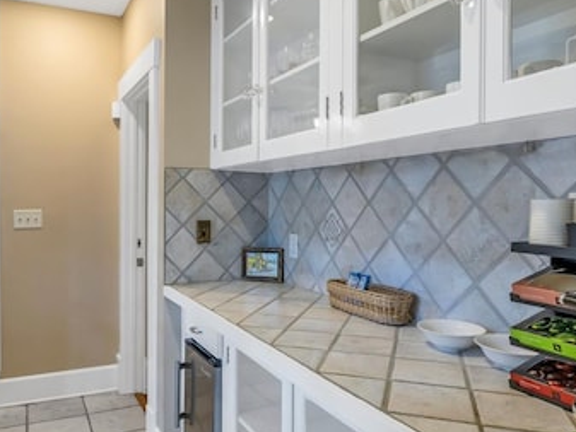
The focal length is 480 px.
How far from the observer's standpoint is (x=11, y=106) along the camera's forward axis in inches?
116

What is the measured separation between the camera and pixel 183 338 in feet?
6.88

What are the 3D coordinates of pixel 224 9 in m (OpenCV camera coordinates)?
(-0.30, -0.95, 2.24)

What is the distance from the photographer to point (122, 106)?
312 cm

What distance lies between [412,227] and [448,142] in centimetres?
38

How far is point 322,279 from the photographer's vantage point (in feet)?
6.89

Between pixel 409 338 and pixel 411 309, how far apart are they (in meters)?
0.17

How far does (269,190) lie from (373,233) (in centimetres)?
82

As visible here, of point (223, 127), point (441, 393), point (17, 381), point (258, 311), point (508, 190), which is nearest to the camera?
point (441, 393)

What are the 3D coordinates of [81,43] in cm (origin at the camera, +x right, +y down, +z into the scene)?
(-137, -114, 315)

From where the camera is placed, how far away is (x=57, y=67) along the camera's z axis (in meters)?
3.08

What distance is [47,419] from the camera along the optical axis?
2768mm

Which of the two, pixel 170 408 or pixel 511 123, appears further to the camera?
pixel 170 408

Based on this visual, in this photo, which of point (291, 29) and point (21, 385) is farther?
point (21, 385)

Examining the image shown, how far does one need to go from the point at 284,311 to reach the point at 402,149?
0.71m

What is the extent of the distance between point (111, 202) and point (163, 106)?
1272mm

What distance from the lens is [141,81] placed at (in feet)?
8.59

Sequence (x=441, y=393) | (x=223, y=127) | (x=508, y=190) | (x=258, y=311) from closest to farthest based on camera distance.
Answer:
(x=441, y=393) < (x=508, y=190) < (x=258, y=311) < (x=223, y=127)

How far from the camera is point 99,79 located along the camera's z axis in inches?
126

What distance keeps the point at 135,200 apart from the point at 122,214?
14 centimetres

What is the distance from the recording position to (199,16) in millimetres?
2333

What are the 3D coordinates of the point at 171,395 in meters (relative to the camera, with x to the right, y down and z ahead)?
(-0.56, 0.86, 2.26)
